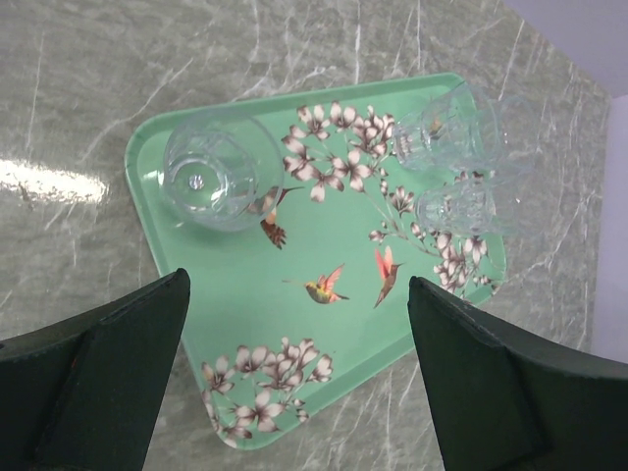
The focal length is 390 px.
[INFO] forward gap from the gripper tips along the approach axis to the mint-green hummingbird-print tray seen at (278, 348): 7.4 centimeters
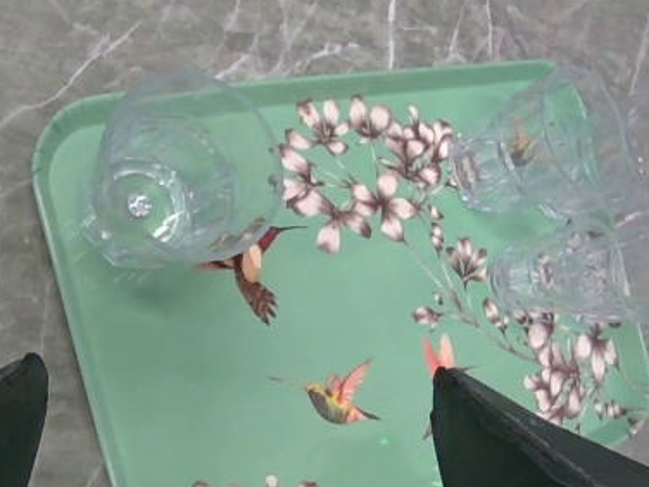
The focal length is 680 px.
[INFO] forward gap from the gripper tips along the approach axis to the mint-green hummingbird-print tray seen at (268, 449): 10.1 centimeters
